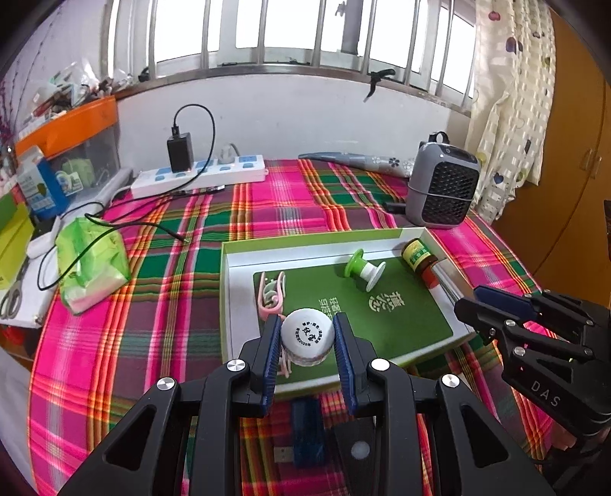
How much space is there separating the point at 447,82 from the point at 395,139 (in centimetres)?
32.2

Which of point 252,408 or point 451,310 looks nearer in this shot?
point 252,408

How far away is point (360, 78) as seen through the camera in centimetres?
47.7

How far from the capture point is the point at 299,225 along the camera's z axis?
30.5 cm

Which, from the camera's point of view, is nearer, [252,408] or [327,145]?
[252,408]

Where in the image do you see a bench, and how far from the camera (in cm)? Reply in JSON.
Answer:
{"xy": [114, 343], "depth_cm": 16.0}

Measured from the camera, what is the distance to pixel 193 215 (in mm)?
309

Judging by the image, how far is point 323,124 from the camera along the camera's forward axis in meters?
0.554

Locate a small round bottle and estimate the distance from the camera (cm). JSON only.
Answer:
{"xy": [307, 334], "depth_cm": 11.0}

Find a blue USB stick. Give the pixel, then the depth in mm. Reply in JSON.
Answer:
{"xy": [307, 431], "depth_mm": 126}

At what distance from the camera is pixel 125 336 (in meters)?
0.168

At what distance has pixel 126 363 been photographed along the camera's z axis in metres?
0.150

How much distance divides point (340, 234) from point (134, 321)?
0.231 metres

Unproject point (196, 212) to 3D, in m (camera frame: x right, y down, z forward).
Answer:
(-0.158, -0.069, 0.315)

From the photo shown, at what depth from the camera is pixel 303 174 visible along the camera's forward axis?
1.396 feet

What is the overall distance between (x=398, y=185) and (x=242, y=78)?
0.443 meters

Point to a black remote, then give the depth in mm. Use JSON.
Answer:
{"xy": [359, 446], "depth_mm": 114}

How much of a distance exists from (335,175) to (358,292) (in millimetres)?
288

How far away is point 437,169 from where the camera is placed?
0.860 ft

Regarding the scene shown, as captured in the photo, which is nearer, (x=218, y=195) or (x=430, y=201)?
(x=430, y=201)

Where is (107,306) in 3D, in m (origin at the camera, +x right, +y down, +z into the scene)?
(-0.215, 0.051, 0.186)
